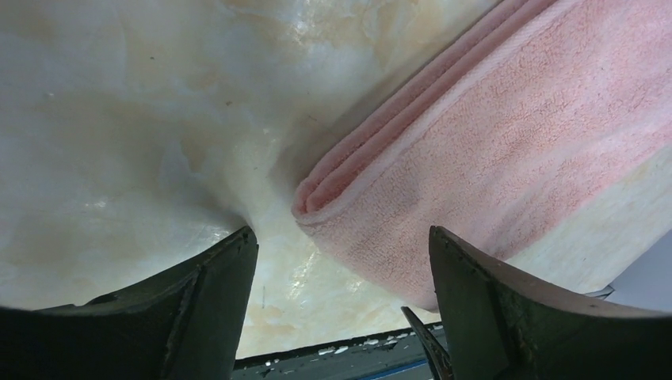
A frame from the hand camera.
How far apart are the jaw tips and the bright pink soft cloth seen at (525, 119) in centimetres? Answer in JSON. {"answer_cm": 10.9}
